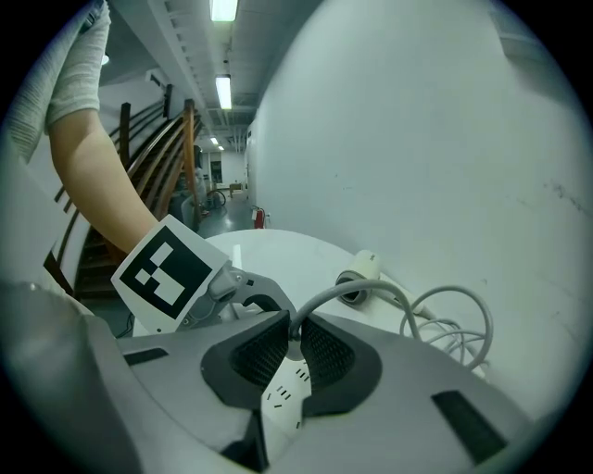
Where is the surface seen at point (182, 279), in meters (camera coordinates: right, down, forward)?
(-0.083, 0.030, 0.084)

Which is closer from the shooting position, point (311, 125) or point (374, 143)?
point (374, 143)

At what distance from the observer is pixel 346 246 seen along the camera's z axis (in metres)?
0.466

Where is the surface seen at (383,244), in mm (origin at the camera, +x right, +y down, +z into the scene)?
(224, 16, 328)

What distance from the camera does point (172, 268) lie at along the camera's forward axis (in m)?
0.079

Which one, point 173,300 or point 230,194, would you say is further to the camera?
point 230,194

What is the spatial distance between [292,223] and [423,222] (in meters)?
0.775

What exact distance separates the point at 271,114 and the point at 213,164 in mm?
2796

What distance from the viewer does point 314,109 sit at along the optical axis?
52.0 centimetres

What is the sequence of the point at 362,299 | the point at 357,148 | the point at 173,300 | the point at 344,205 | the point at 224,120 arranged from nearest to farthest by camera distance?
the point at 173,300, the point at 362,299, the point at 357,148, the point at 344,205, the point at 224,120

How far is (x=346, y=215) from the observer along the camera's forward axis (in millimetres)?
450

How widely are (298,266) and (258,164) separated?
2.069 metres

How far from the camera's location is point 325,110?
451 mm

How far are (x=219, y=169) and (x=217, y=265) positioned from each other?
4.151m

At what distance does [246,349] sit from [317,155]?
679 millimetres

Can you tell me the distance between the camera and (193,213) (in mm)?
1935

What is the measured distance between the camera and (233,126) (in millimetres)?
2611

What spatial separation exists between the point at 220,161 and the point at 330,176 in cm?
384.0

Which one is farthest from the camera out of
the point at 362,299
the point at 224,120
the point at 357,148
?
the point at 224,120

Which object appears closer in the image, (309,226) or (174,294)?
(174,294)

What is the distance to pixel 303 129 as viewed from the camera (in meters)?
0.648

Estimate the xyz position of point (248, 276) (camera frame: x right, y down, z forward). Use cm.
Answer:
(-5.4, 4.3, 15.0)

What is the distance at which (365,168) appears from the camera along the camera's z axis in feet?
1.146
